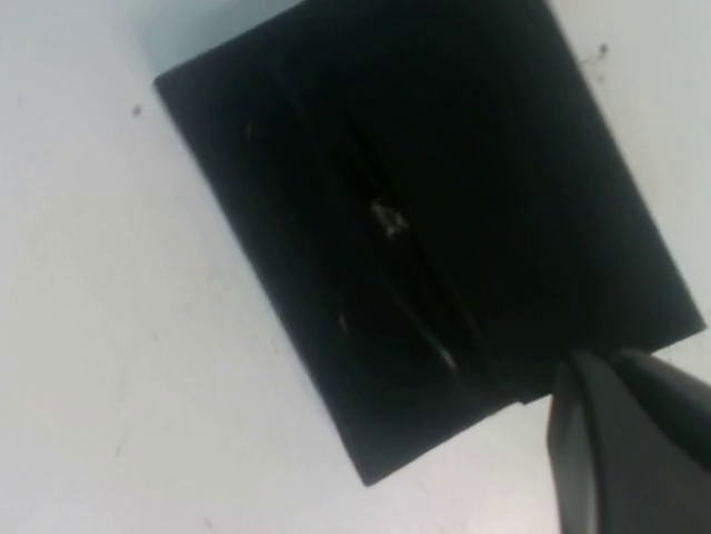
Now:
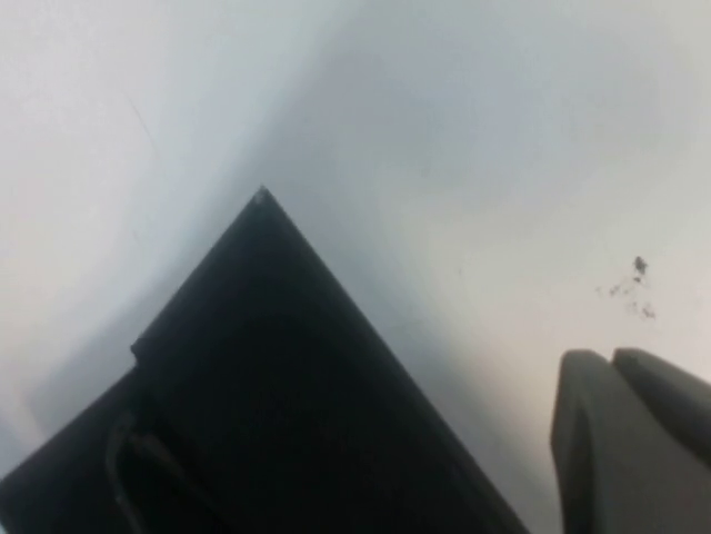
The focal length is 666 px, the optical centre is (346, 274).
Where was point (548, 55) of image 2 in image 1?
out of view
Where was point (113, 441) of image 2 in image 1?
[250, 80]
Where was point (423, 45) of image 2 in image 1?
out of view
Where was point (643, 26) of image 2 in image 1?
out of view
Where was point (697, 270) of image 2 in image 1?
[635, 69]
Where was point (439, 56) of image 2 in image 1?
out of view
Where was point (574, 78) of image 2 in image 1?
out of view
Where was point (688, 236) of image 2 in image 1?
[635, 48]
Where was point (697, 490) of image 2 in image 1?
on the gripper
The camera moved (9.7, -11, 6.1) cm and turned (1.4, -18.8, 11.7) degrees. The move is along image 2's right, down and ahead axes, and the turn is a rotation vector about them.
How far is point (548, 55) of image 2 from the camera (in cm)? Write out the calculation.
In image 1: out of view, so can't triangulate
Depth ≈ 18.4 cm
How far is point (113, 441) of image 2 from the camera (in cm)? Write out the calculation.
In image 1: (250, 80)
Lens distortion: small
With the camera's turn undone = (250, 80) rotated by (-1.4, 18.8, -11.7) degrees = (433, 99)
Shift in y = 99 - 441 = -342 px
Pixels from centre = 99 - 274 = -175 px
Depth = (focal length · move down - pixels from centre · move ahead) / shift = (666 · (-11) - (-175) · 6.1) / (-342) = (-7326 - (-1067.5)) / (-342) = -6258.5 / (-342) = 18.3 cm
